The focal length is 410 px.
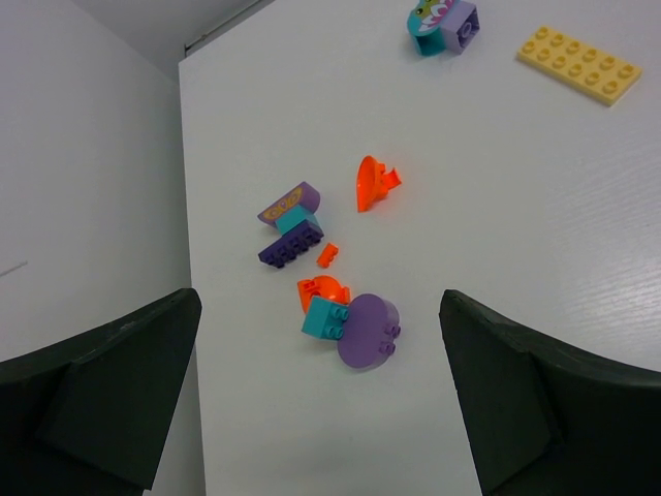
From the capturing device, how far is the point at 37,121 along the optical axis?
45.6 cm

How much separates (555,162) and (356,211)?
0.183 metres

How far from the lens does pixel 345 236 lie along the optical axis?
1.349ft

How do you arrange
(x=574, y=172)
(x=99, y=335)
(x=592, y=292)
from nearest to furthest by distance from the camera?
(x=99, y=335) → (x=592, y=292) → (x=574, y=172)

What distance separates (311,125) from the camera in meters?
0.469

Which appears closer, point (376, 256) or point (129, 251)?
point (376, 256)

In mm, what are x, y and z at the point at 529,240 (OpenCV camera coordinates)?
(161, -11, 331)

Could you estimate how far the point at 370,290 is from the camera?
15.15 inches

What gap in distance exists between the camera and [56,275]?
428 mm

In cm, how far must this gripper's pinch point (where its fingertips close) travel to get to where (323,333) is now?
18.3

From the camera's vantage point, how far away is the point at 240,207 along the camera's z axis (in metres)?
0.488

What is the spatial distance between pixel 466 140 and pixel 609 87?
117 mm

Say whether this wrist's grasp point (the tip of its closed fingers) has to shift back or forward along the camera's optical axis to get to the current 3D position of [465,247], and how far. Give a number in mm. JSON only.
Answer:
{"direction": "forward", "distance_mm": 204}

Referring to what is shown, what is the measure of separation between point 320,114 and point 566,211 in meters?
0.279

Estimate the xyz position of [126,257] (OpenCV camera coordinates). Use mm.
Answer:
(-263, 5, 511)

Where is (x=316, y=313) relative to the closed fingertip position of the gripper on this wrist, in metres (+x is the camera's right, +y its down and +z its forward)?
(-0.008, 0.033, 0.180)

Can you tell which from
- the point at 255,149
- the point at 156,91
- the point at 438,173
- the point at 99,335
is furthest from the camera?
the point at 156,91

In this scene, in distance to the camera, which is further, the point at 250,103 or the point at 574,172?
the point at 250,103

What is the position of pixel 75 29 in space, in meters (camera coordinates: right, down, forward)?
(-0.347, -0.302, 0.537)

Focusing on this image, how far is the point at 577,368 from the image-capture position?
0.244 feet

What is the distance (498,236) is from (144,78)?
1.911 feet

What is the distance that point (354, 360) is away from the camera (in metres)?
0.341

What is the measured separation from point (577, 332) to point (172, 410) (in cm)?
29.0

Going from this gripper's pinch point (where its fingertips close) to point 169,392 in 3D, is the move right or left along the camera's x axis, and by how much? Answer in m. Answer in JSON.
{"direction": "left", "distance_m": 0.045}

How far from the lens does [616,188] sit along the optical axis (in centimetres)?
31.0

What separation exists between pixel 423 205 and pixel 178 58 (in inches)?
20.58

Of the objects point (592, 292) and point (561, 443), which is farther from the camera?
point (592, 292)
